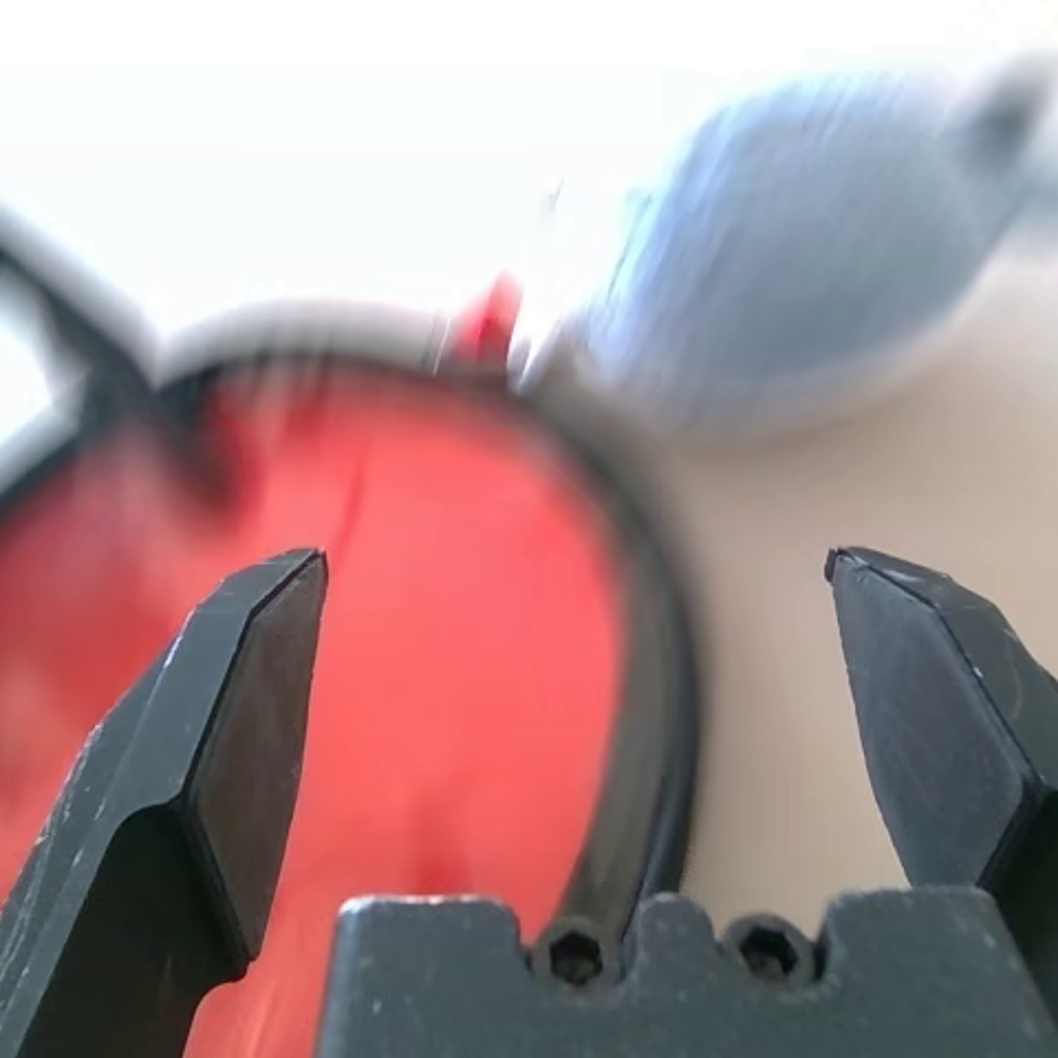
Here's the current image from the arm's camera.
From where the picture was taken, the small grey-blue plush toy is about 191 mm away.
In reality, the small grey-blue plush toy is 67 mm wide.
